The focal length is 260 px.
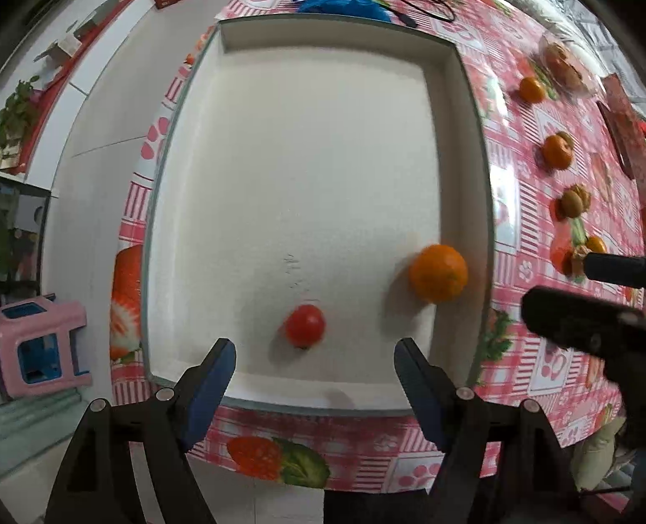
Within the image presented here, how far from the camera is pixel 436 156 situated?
168mm

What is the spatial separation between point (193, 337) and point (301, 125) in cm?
17.1

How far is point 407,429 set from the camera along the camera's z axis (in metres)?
0.159

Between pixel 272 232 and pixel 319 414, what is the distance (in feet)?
0.380

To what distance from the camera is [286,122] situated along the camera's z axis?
167 mm

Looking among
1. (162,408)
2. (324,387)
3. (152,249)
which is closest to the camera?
(162,408)

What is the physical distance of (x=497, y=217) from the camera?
16.9 cm

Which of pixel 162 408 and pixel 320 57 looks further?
pixel 320 57

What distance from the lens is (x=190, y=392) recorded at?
0.219 feet

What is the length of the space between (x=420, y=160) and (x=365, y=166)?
43 mm

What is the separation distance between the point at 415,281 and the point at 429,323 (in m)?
0.040

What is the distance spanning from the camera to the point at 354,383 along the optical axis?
0.520 feet

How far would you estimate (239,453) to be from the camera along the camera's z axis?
0.507ft

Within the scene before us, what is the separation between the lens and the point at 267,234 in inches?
6.40

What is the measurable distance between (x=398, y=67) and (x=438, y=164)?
0.102 meters

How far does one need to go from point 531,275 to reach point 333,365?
0.599 ft

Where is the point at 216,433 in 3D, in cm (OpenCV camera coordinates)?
(-8.4, 13.5, 15.6)

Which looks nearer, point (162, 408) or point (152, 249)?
point (162, 408)

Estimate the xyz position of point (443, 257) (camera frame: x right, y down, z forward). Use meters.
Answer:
(0.070, -0.003, 0.136)

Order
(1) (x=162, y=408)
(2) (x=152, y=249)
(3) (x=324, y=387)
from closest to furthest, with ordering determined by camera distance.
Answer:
(1) (x=162, y=408)
(2) (x=152, y=249)
(3) (x=324, y=387)

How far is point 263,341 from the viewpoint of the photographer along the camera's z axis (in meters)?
0.159

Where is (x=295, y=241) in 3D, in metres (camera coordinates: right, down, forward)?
(-0.018, -0.013, 0.162)

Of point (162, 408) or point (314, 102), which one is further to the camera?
point (314, 102)
